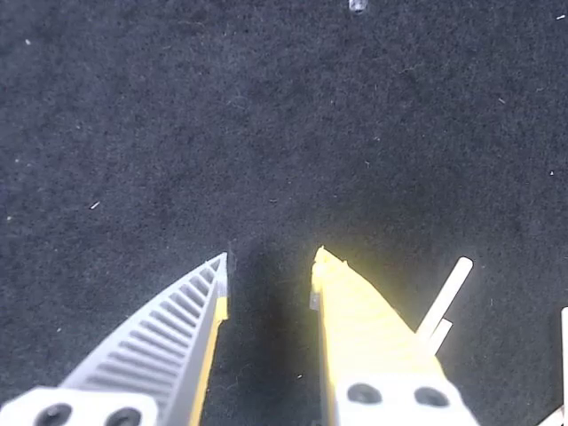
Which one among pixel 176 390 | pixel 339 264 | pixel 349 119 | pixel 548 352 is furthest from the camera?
pixel 548 352

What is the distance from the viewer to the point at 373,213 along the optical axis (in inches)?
6.12

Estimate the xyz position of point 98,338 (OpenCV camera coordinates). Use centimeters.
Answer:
(-5.9, 4.4, 13.7)

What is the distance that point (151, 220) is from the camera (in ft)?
0.451

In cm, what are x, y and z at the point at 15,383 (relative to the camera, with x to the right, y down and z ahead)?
(-8.5, 5.8, 13.2)

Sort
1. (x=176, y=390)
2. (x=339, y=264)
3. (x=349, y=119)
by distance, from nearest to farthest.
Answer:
(x=176, y=390)
(x=339, y=264)
(x=349, y=119)

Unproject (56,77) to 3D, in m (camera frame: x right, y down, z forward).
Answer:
(-0.069, -0.041, 0.128)

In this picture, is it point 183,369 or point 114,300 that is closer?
point 183,369

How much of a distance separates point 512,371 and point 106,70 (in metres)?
0.199

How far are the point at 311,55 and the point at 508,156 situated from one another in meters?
0.092

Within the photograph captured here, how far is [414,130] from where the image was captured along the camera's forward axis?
6.18 inches

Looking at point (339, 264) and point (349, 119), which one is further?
point (349, 119)

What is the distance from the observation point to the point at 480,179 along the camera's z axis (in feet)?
0.542

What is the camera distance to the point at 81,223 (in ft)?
0.436

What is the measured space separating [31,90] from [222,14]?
0.216 ft

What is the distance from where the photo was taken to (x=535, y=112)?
0.169 metres

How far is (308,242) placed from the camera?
5.93 inches

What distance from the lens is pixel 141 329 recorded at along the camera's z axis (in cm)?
9.3

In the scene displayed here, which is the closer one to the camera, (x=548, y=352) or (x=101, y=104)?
(x=101, y=104)

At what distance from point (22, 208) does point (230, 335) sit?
0.265 feet

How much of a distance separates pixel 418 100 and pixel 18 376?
17.2cm

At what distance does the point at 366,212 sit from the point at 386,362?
79 mm

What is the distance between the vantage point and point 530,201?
17.1 centimetres
